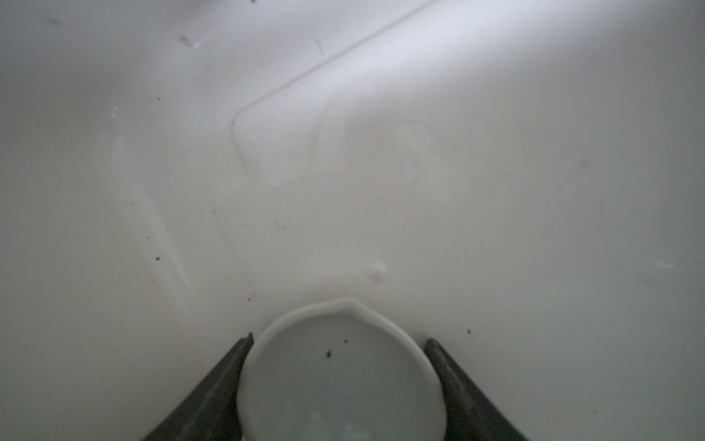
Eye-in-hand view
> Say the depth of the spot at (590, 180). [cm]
7.1
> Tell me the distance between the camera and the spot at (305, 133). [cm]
8.1
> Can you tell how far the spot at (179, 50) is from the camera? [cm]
8.1
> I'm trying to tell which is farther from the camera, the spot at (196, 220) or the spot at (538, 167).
spot at (196, 220)
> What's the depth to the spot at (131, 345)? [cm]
11.9
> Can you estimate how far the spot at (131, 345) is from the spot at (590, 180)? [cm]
19.1
